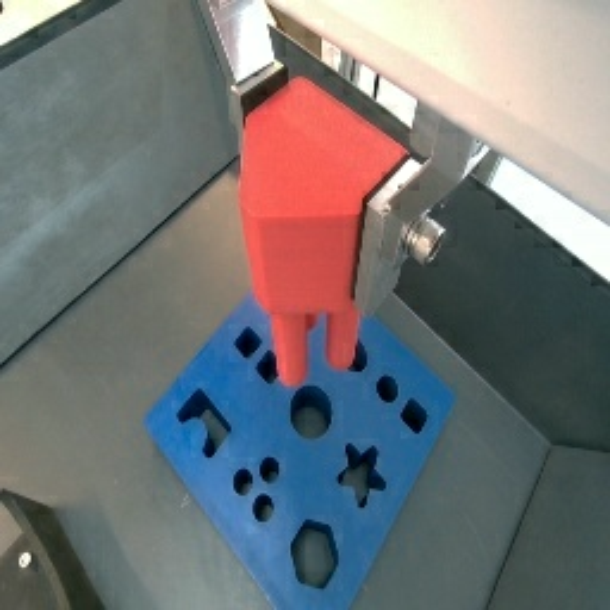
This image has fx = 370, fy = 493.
Question: Distance, point (594, 356) to point (358, 46) (millimetres)?
Answer: About 388 millimetres, straight-line.

Question: Is the distance from the camera to point (170, 313) smaller than the distance from the camera to point (594, 356)? Return a boolean.
Answer: false

Question: Find the depth of point (430, 184). (Unit: millimetres)
Answer: Looks like 100 millimetres.

Question: So how far away from us is point (163, 284) in this picture (millimetres)?
Answer: The depth is 490 millimetres.

Question: Say the depth of point (310, 356). (Unit: millimetres)
Answer: It's 400 millimetres away.

